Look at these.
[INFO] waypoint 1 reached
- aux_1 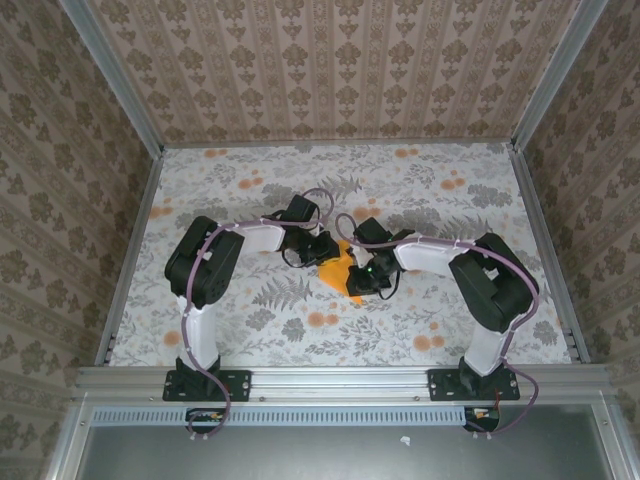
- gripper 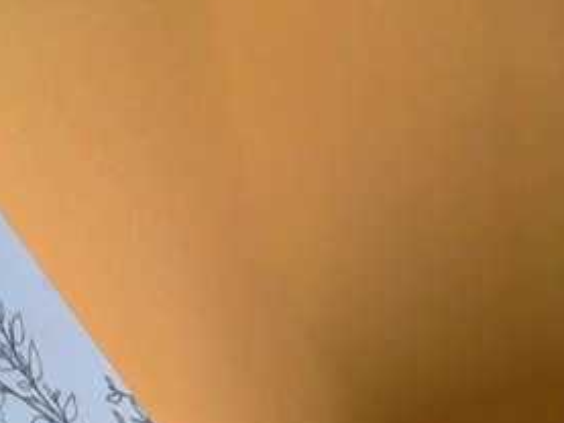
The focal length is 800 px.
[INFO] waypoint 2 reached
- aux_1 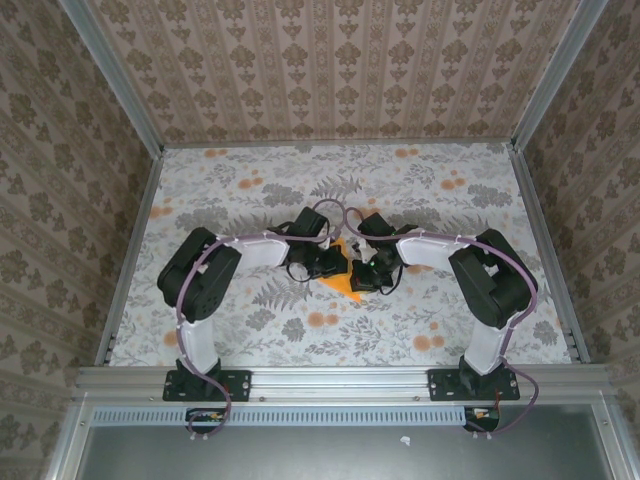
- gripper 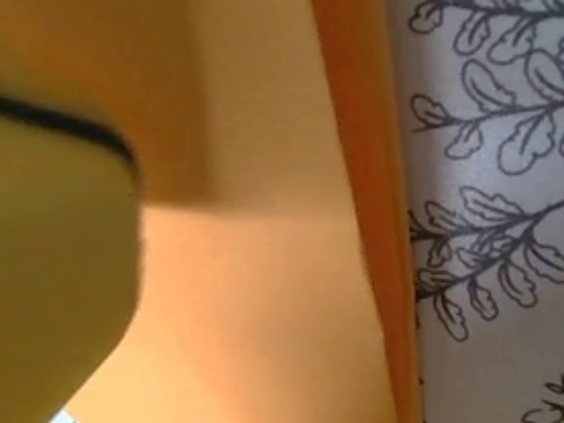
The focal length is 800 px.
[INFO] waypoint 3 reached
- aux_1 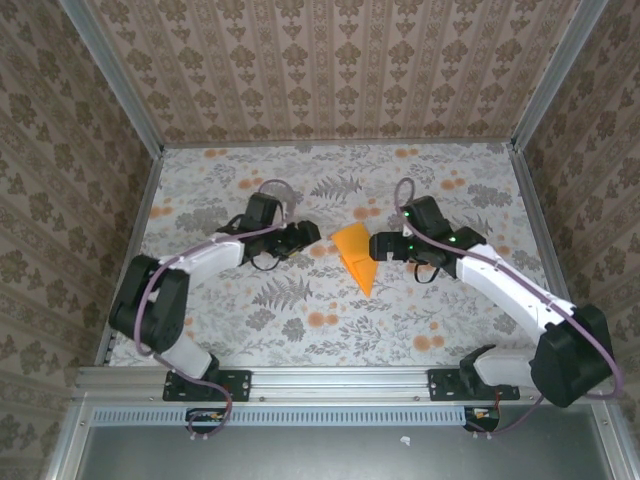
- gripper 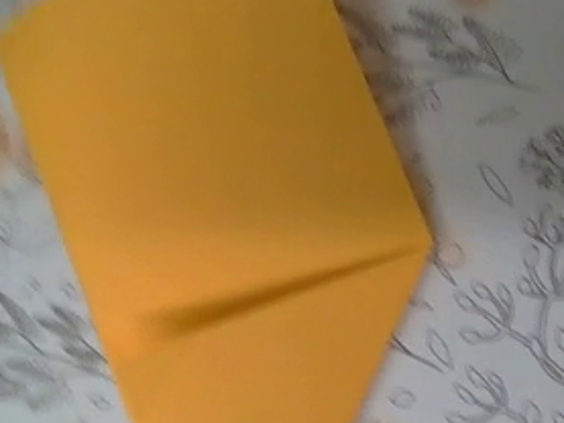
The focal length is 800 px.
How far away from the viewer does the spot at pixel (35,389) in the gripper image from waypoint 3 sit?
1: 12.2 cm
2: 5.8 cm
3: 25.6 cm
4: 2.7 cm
3

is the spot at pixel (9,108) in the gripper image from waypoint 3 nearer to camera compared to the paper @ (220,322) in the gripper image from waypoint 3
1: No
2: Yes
1

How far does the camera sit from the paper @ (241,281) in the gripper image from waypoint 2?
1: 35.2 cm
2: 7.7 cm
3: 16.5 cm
2

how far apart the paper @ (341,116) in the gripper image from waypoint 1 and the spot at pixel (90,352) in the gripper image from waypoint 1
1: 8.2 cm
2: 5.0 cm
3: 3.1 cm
2

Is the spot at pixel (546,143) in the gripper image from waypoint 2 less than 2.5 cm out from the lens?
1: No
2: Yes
1

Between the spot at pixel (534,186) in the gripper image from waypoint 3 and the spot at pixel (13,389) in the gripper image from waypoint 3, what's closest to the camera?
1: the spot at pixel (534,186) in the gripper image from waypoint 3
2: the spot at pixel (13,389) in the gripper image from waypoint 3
1

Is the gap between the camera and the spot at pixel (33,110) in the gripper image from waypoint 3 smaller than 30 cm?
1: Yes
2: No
1

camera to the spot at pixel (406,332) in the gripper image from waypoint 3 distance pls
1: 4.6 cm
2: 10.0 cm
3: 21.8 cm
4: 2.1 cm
3

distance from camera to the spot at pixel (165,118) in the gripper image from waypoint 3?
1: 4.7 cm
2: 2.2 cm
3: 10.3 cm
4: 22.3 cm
4

